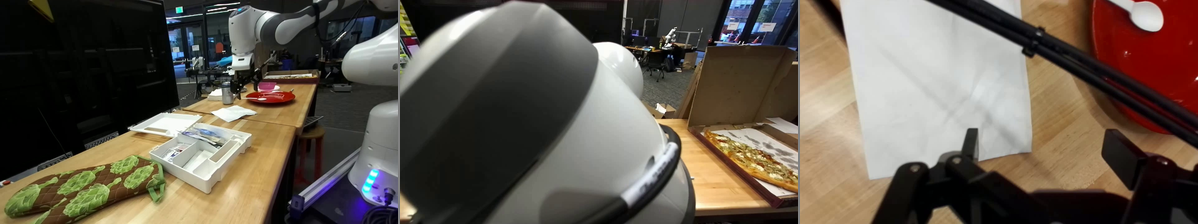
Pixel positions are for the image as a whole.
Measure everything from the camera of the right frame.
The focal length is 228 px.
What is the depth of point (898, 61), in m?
0.21
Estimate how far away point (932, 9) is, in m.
0.22
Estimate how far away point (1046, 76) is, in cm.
25.6
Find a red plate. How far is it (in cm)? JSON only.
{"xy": [1148, 65], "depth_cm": 28.6}
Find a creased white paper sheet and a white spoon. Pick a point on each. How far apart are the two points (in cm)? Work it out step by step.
Creased white paper sheet: pixel (937, 91), depth ≈ 22.5 cm
White spoon: pixel (1147, 16), depth ≈ 27.5 cm
Offset in the image plane ≈ 25.7 cm
Depth offset = 27.5 - 22.5 = 5.0 cm
Distance = √(offset in the image plane² + depth offset²) = √(25.7² + 5.0²) = 26.2 cm
